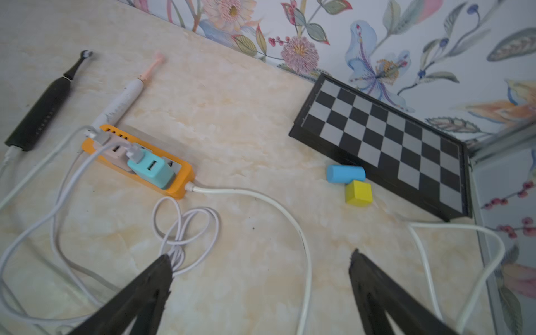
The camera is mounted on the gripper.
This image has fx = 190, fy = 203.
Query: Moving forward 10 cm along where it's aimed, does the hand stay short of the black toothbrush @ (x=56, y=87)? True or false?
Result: true
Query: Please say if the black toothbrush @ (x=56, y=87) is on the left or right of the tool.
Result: left
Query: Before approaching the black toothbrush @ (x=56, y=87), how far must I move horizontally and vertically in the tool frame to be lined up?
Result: left by 35.1 cm; up by 4.9 cm
